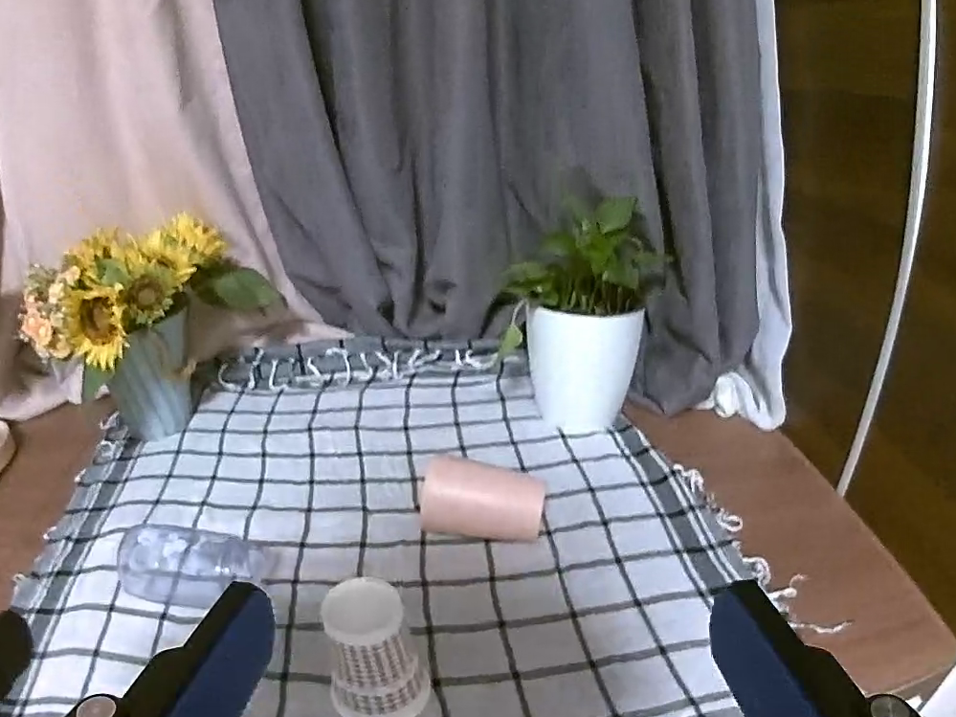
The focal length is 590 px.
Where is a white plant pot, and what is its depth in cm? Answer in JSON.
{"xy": [580, 356], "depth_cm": 65.2}
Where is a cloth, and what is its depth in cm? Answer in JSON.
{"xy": [580, 714], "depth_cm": 37.9}
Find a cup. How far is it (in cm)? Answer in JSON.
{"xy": [378, 688], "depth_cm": 35.4}
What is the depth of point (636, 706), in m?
0.383
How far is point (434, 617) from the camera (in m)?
0.461
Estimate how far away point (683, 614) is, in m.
0.458
